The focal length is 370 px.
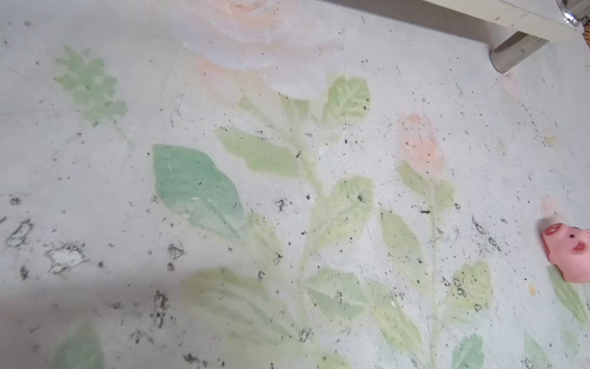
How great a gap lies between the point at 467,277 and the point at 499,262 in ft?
0.13

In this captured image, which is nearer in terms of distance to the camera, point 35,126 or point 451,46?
point 35,126

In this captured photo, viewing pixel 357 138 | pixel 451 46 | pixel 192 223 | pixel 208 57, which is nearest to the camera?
pixel 192 223

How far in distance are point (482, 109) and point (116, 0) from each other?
282 mm

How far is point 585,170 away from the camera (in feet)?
1.25

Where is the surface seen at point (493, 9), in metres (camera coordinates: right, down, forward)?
(0.134, -0.110, 0.249)

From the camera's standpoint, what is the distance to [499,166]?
29.8cm

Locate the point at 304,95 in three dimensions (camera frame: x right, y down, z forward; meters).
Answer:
(0.006, -0.049, 0.217)

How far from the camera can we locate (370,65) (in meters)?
0.26

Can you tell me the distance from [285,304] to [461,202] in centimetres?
15.7

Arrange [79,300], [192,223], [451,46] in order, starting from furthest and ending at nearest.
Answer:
[451,46] → [192,223] → [79,300]

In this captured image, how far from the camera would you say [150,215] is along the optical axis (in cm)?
15.0

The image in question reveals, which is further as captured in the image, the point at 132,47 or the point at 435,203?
the point at 435,203

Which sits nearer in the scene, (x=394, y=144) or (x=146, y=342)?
(x=146, y=342)

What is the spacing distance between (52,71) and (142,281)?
8.8cm

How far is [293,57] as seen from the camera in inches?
8.81

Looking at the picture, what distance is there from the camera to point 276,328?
0.520ft

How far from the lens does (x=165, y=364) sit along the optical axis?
13.4cm

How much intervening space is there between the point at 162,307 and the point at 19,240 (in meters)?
0.05

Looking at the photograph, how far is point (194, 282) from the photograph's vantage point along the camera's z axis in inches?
5.87

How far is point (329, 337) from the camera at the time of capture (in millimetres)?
169

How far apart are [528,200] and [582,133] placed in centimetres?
18.3

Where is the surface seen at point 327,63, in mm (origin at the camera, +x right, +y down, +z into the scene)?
(21, -72, 237)
